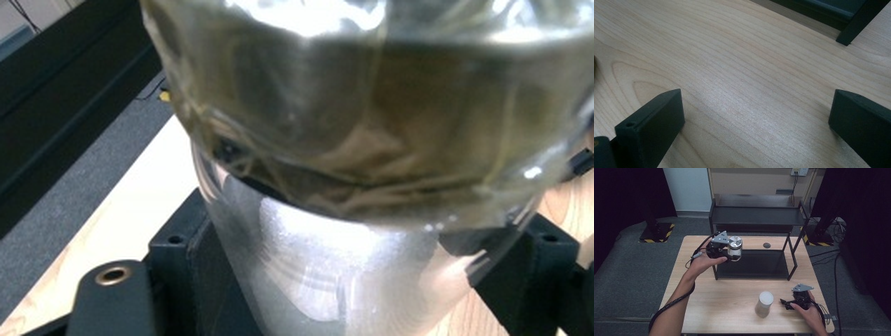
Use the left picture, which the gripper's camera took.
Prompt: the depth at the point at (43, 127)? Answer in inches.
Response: ~7.8 in.

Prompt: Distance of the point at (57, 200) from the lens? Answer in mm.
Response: ~1244 mm.

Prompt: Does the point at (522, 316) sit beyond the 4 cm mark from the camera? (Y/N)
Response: Y.

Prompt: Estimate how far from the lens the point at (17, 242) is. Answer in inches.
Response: ~44.5 in.

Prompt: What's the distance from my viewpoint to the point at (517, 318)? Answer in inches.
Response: ~3.0 in.

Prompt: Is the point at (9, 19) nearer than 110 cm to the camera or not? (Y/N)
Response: N.

